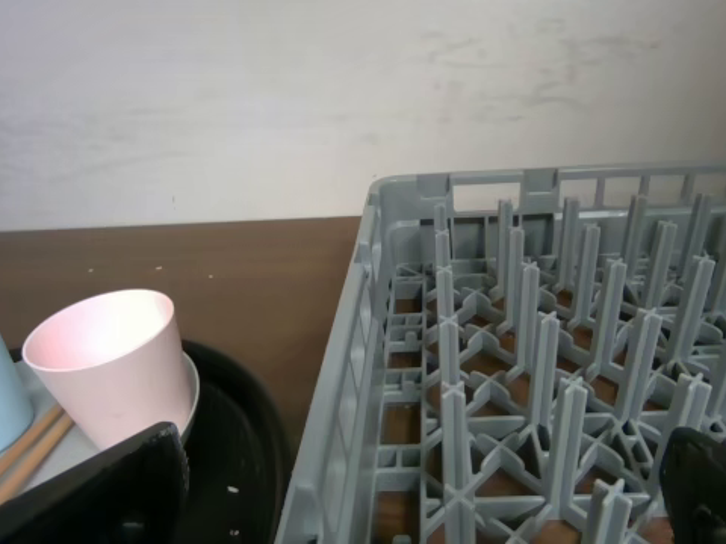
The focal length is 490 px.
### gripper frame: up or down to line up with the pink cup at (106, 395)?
Shift down.

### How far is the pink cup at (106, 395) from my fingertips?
Looks like 9.6 inches.

